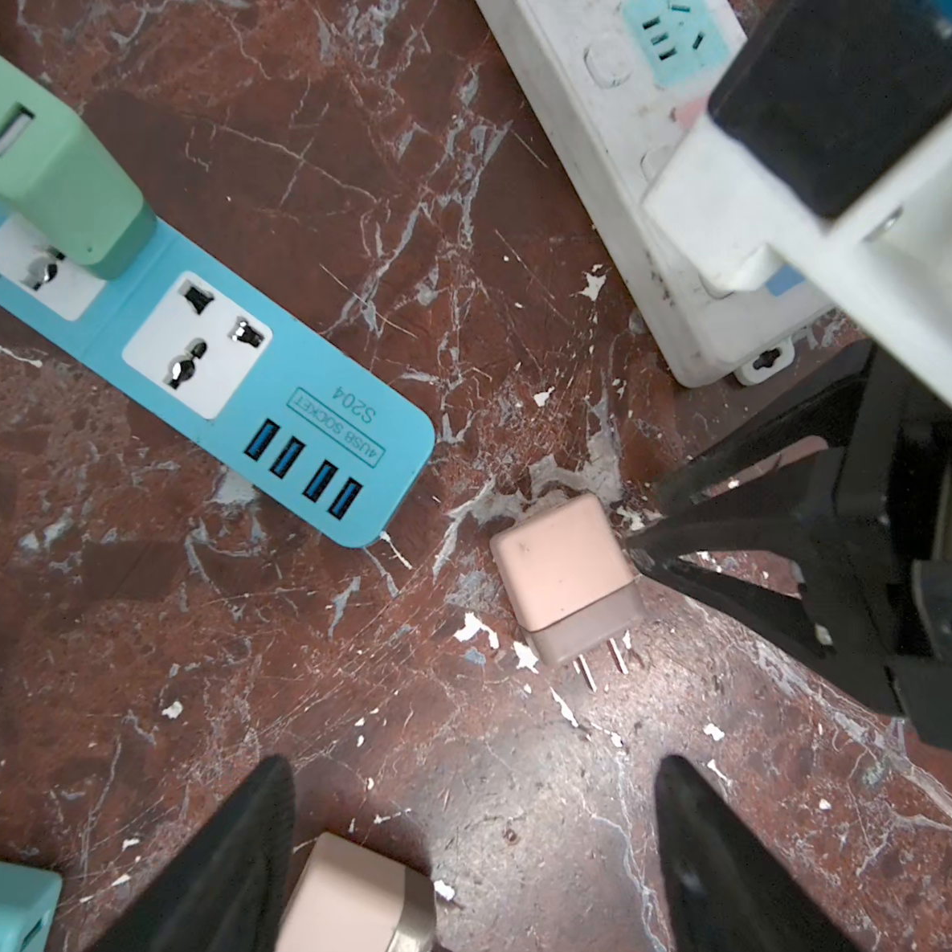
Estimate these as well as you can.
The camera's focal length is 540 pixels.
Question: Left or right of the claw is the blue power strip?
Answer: Hmm, left.

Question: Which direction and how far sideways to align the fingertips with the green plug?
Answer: About 10.5 cm left, I think.

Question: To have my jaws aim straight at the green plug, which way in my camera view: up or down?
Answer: Shift up.

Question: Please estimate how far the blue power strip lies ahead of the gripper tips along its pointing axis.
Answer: The blue power strip: 10.7 cm.

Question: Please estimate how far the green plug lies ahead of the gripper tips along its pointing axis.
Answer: 8.5 cm in the pointing direction.

